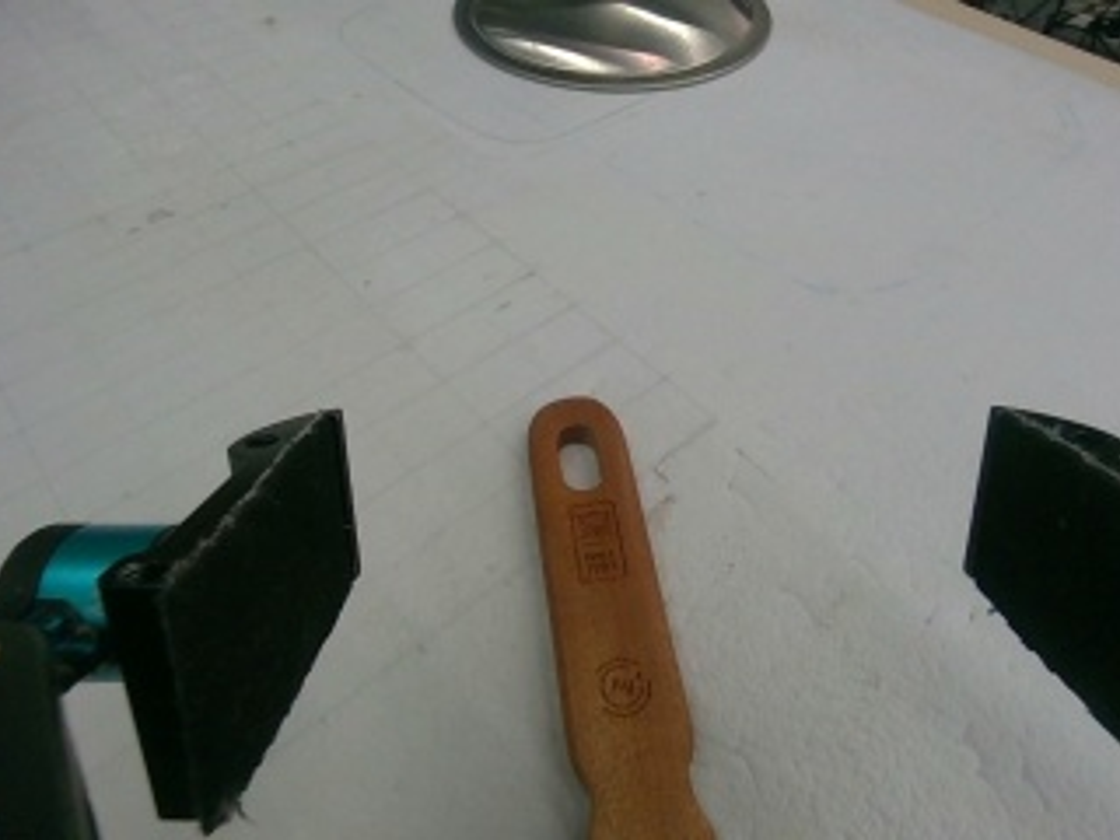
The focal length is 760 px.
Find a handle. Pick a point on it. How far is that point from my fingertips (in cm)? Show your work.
Where the fingertips would meet: at (640, 463), depth ≈ 11.2 cm
Handle: at (628, 733), depth ≈ 14.4 cm
Ahead = object depth − fingertip depth = 14.4 − 11.2 = 3.2 cm
Right of the fingertips ≈ 0.0 cm
Down from the fingertips ≈ 5.3 cm
Straight-line distance = √(ahead² + right² + down²) = √(3.2² + 0.0² + 5.3²) = 6.2 cm
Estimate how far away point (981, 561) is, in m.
0.094
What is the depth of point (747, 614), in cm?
17.0
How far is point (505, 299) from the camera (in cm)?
23.3
